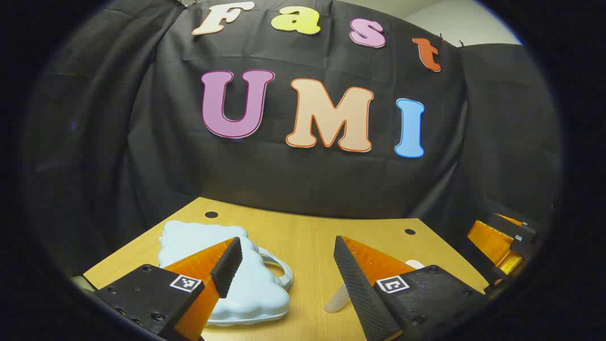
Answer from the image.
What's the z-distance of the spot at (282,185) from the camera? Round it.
roughly 0.73 meters
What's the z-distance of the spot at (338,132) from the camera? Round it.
roughly 0.69 meters
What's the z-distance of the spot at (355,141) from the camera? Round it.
roughly 0.70 meters
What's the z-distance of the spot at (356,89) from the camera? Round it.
roughly 0.66 meters
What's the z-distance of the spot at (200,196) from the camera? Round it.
roughly 0.75 meters
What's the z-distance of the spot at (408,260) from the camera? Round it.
roughly 0.48 meters
